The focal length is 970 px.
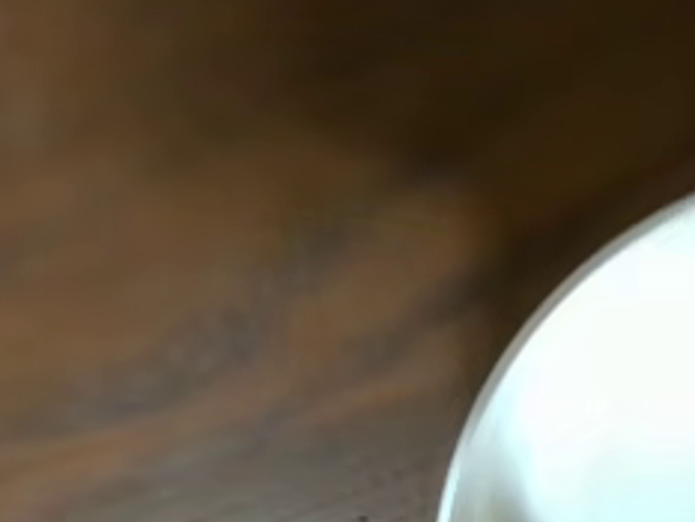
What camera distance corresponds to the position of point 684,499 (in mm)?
175

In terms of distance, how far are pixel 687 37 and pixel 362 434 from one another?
93 millimetres

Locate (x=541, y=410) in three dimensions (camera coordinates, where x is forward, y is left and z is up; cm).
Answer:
(17.2, -3.6, -2.7)

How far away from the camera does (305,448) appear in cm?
18.0

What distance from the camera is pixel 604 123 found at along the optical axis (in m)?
0.175

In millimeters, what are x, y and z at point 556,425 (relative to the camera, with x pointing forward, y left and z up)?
(173, -39, -30)

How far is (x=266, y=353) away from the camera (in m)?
0.180

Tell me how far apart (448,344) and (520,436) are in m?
0.021

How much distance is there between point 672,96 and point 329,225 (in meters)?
0.066

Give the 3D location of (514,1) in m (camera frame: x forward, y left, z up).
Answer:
(0.175, -0.030, 0.046)

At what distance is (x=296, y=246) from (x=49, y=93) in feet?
0.168

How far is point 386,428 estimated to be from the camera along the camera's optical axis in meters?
0.179

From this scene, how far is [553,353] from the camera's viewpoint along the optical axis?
170 mm

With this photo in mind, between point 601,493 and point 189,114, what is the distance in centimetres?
10.3

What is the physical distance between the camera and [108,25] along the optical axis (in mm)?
180

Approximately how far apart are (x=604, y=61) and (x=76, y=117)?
0.312 feet

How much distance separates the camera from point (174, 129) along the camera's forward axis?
180 mm

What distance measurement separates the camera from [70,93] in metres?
0.181
